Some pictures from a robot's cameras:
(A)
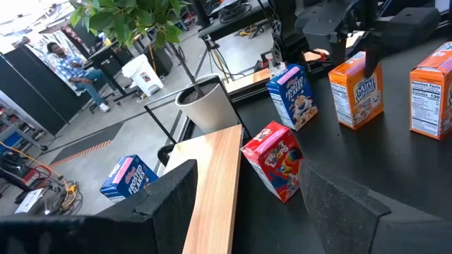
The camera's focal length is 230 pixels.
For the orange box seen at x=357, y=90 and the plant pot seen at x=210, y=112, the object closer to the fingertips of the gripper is the orange box.
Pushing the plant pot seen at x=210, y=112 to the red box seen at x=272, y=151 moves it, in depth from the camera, closer
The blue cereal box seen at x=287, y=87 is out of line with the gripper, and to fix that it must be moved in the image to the left.
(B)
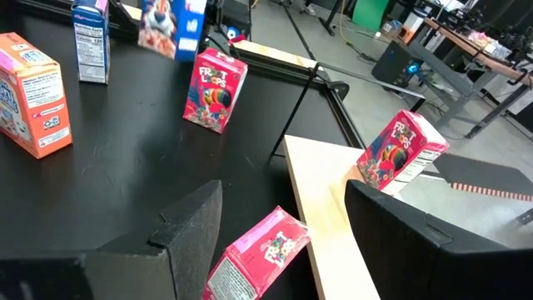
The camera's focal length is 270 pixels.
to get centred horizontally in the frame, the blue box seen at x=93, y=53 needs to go right.
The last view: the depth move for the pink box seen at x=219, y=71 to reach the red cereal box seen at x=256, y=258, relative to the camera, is closer
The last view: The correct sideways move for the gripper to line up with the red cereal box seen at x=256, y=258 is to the left.
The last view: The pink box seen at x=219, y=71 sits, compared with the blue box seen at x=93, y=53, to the right in the photo.
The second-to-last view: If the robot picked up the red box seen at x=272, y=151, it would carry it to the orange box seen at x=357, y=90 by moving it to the right in the frame.
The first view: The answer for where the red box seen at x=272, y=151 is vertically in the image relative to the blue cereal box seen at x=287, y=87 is down.
